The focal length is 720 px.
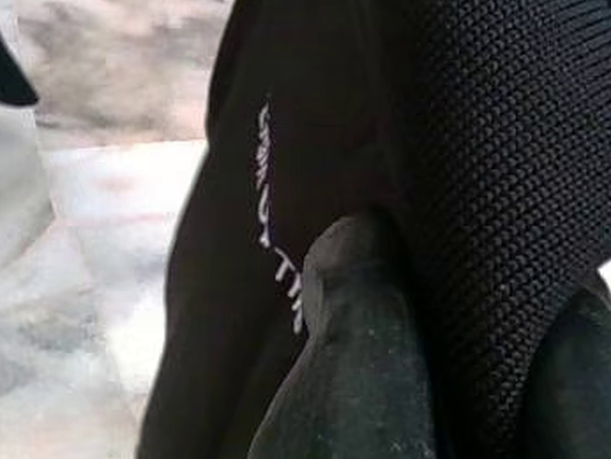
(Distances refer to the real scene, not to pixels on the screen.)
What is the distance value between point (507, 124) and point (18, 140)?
1.019 metres

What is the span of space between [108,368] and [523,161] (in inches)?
32.86

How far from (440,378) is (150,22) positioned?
1.136 metres

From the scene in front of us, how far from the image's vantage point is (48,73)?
105.8 centimetres

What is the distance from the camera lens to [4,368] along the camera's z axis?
83.9cm

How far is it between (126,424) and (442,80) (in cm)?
80.7

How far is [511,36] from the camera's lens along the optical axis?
2.58 inches

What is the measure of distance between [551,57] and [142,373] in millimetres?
827

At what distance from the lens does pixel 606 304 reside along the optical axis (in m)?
0.064

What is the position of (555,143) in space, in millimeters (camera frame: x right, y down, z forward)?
(23, -8, 63)

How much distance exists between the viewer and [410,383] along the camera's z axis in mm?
58

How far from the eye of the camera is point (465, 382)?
0.061 metres

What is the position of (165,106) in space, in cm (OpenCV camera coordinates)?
(-19.5, -17.2, 104.1)

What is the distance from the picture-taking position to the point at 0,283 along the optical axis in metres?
0.892

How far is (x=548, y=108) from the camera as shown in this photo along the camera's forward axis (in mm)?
64

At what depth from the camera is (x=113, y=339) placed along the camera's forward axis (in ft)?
2.831

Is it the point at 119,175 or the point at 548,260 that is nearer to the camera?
the point at 548,260

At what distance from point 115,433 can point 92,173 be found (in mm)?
347

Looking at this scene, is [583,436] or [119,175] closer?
[583,436]

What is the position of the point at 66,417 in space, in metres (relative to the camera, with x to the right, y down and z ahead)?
(-0.257, 0.206, 0.815)

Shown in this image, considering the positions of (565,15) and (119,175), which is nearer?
(565,15)
